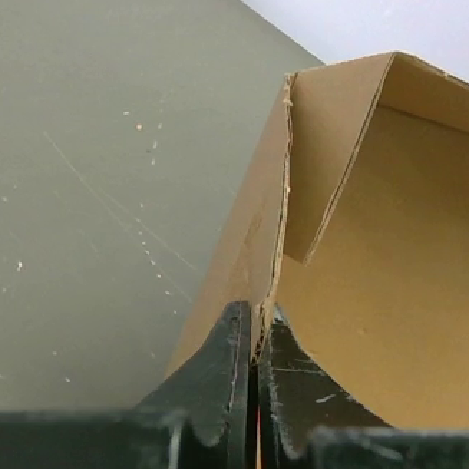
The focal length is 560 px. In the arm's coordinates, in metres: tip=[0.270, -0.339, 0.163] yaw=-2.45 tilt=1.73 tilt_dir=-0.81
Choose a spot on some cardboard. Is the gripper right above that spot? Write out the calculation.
Cardboard: at (455, 293)
Where the gripper would land: (254, 316)
Offset right in the image: about 0.110 m
Offset up in the image: about 0.081 m
Image right, in the arm's axes = (cos(yaw), sin(yaw)) = (cos(-2.45), sin(-2.45)) = (-0.770, -0.638)
Image up, in the arm's axes = (-sin(yaw), cos(yaw)) = (0.638, -0.770)
Move = offset right * image right + offset up * image up = 0.110 * (-0.770, -0.638) + 0.081 * (0.638, -0.770) = (-0.033, -0.133) m
New position = tip + move = (0.270, -0.339) + (-0.033, -0.133) = (0.237, -0.472) m
Length of the move = sqrt((-0.033)^2 + (-0.133)^2) = 0.137 m
Lined up (within 0.02 m)? 0.137 >= 0.02, so no
